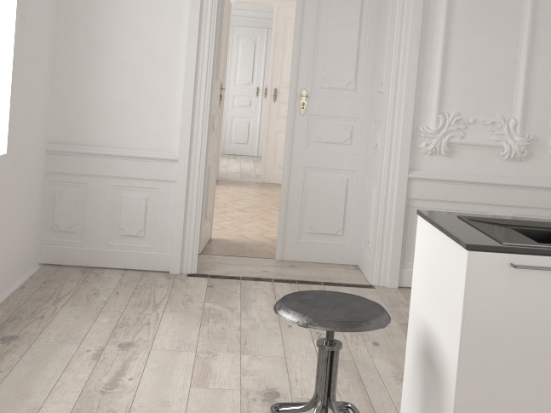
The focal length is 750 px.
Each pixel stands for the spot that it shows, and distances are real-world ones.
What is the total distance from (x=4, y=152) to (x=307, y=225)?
2.42m

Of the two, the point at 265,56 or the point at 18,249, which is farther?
the point at 265,56

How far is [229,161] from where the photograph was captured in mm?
12914

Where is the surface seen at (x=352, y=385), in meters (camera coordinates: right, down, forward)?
(0.35, 0.80, 3.49)

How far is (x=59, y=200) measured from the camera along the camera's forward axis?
16.7 feet

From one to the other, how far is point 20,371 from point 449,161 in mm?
3105

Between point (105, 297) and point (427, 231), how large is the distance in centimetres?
240

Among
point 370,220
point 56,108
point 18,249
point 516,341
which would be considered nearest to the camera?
point 516,341

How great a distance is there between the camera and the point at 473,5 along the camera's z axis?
5.02 metres

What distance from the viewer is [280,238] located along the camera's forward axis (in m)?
5.78

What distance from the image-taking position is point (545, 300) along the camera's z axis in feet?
7.49

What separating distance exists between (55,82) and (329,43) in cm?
199

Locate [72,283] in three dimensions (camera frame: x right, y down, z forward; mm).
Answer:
(-1251, 466, 4761)

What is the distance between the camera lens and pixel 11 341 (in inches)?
146

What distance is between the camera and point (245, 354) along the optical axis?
12.4 feet

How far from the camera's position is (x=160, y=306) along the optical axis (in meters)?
4.42

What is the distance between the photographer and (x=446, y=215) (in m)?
2.78

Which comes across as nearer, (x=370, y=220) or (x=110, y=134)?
(x=110, y=134)

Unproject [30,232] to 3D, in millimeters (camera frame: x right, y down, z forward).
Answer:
(-1546, 156, 4830)

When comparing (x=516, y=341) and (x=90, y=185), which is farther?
(x=90, y=185)

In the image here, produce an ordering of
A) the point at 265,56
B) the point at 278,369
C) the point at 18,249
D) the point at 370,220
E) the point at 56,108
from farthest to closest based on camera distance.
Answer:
the point at 265,56 → the point at 370,220 → the point at 56,108 → the point at 18,249 → the point at 278,369

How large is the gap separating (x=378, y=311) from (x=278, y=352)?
1335mm

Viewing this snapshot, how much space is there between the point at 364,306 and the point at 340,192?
3149mm
